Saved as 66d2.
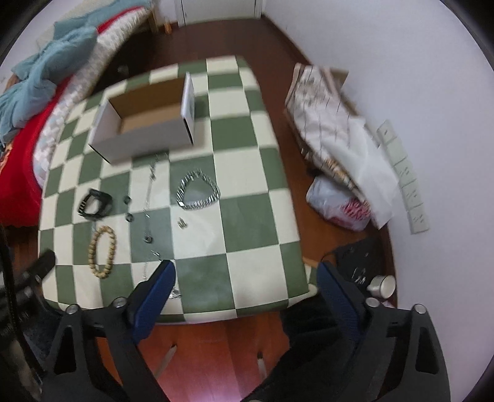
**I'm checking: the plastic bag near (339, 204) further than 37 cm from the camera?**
yes

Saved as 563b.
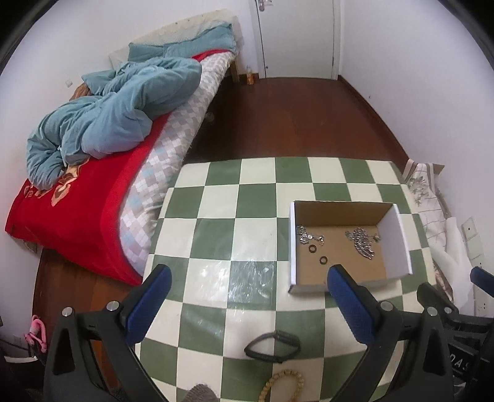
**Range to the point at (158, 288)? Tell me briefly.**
Close to 8.8 cm.

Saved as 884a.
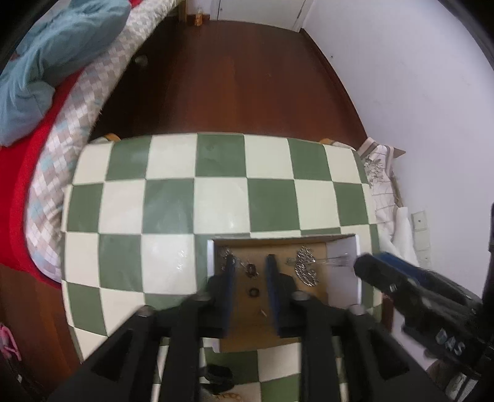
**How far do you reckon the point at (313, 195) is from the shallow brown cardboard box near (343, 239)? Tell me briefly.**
I'd say 9.0 cm.

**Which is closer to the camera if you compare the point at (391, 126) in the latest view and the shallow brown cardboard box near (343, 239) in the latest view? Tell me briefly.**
That's the shallow brown cardboard box near (343, 239) in the latest view.

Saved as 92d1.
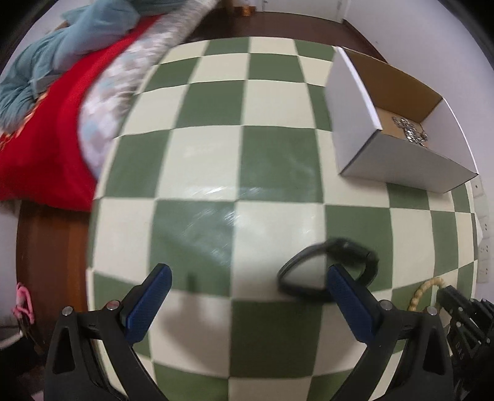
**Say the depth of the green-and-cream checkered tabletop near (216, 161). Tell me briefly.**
That's 16.7 cm.

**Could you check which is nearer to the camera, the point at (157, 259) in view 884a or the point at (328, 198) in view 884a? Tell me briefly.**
Should be the point at (157, 259) in view 884a.

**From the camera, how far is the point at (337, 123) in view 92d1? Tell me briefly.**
Estimated at 15.9 cm.

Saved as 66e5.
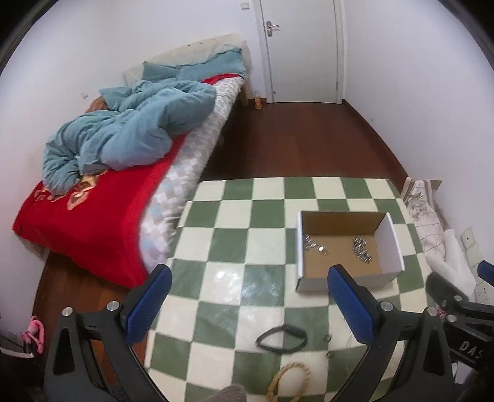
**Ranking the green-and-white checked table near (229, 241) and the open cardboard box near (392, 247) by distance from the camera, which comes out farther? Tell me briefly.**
The green-and-white checked table is further.

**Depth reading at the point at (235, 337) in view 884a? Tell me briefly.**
I'd say 18.7 cm.

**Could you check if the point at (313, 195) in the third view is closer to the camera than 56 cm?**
yes

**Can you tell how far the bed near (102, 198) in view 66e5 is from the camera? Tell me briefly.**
Roughly 46.2 cm.

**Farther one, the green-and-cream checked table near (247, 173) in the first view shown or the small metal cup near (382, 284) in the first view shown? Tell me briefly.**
I'd go with the small metal cup.

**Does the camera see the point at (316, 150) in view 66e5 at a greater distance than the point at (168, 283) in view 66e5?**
yes

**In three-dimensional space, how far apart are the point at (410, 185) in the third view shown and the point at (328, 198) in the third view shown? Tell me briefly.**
They're about 70.0 cm apart.

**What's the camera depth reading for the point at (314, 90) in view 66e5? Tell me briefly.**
Roughly 183.3 cm from the viewpoint.

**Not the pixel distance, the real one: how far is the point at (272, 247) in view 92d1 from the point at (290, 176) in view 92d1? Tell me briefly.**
Somewhere around 6.3 cm.

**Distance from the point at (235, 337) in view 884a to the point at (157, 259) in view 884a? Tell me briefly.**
My estimate is 14.1 cm.

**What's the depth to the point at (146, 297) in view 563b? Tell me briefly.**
Somewhere near 7.4 cm.

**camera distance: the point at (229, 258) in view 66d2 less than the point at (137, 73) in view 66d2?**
yes

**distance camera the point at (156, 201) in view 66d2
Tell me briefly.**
Approximately 27.4 cm.

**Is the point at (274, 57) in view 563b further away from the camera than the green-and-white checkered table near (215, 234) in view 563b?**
yes

